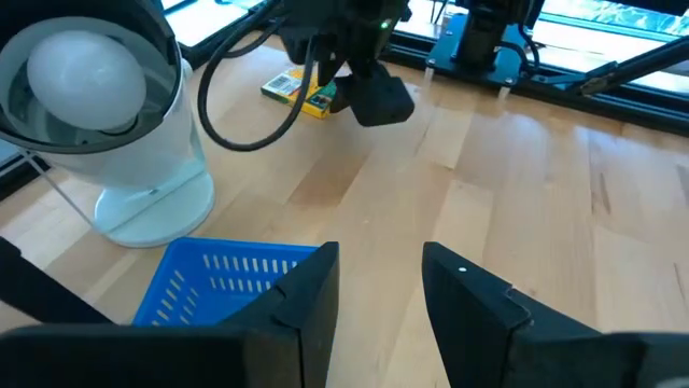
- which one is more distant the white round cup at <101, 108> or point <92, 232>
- point <92, 232>
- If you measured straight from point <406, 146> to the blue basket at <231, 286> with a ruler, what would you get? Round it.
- roughly 24cm
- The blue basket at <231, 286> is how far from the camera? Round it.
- roughly 27cm
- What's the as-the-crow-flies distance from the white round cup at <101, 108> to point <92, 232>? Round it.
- roughly 15cm
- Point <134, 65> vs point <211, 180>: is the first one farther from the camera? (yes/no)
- no
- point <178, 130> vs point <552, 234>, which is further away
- point <552, 234>
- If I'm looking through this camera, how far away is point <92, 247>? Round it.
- roughly 30cm
